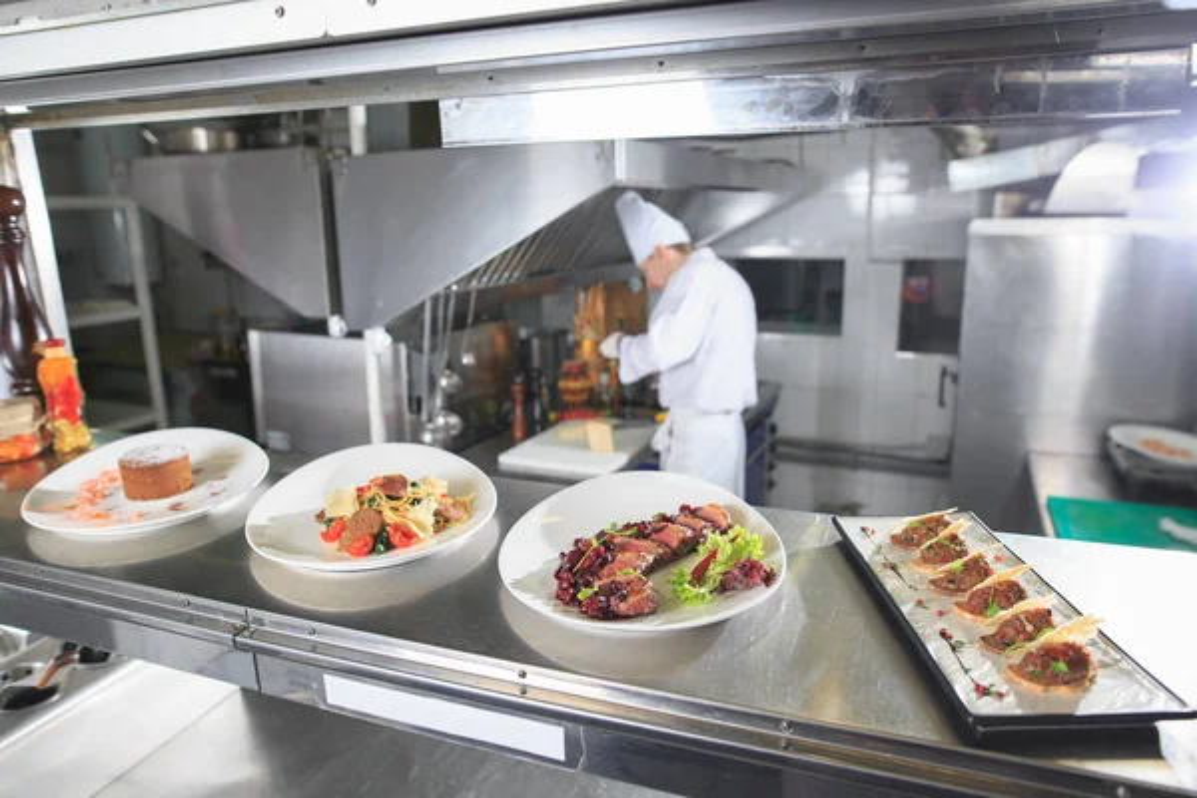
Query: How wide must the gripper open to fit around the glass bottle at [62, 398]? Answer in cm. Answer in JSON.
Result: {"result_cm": 6}
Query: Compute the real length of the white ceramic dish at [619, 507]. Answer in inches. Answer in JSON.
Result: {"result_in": 14}
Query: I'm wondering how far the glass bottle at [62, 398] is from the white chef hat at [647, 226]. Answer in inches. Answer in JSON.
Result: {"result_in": 56}
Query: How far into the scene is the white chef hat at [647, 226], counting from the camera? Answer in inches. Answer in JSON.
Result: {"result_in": 102}
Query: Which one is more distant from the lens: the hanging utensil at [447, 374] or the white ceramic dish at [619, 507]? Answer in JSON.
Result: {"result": "hanging utensil"}
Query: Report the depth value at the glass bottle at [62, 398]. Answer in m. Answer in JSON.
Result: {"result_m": 1.61}
